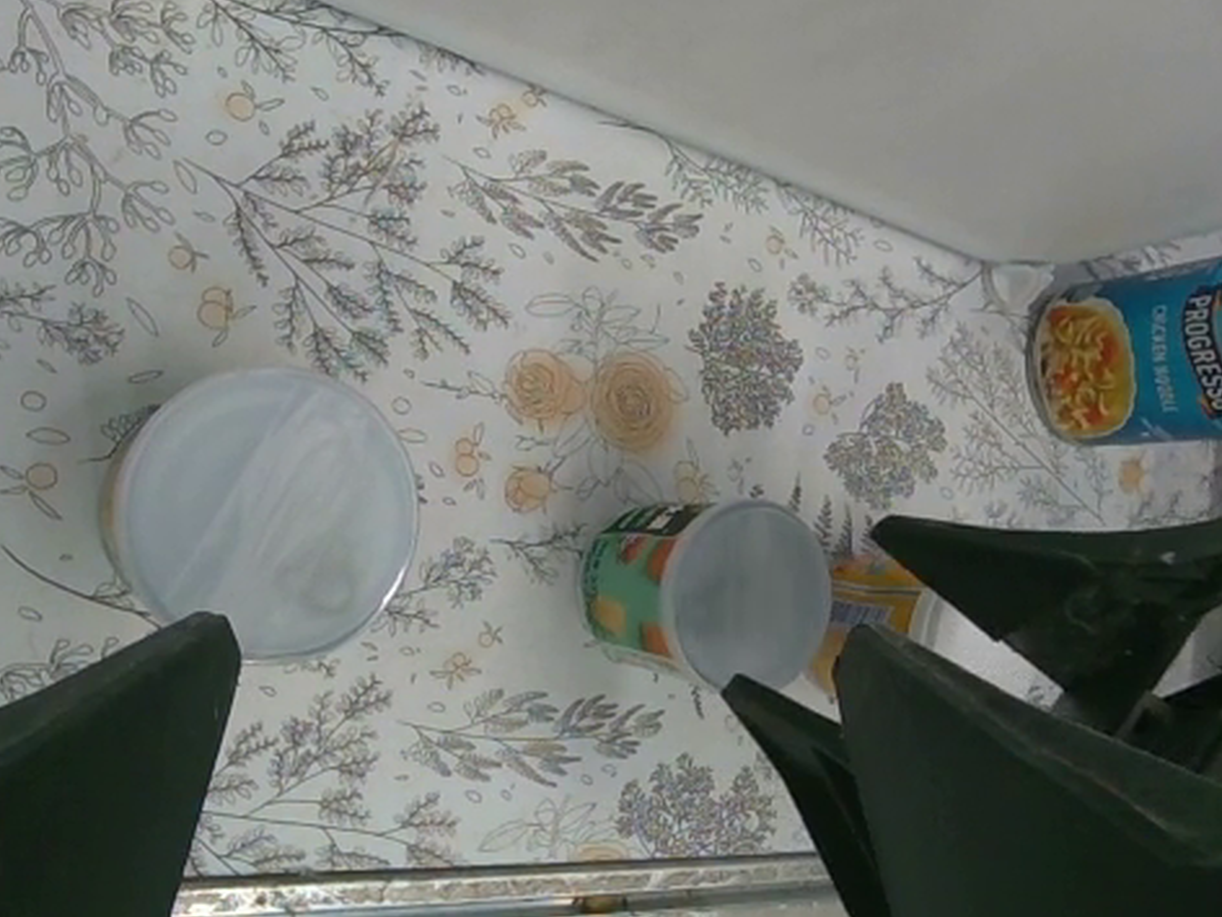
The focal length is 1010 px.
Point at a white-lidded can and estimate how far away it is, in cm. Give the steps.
Location: (260, 506)
Edges: (124, 451), (404, 566)
Size in the image = sqrt((404 - 124)^2 + (566 - 451)^2) = 303 px
True size ≈ 7.5 cm
Distance from the camera = focal length * true size / size in the image = 1010 * 7.5 / 303 = 25.0 cm
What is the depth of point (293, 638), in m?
0.257
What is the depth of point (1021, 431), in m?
0.504
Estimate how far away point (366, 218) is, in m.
0.347
